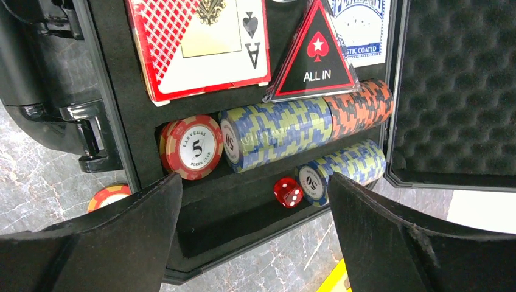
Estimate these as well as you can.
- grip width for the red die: 1 inch
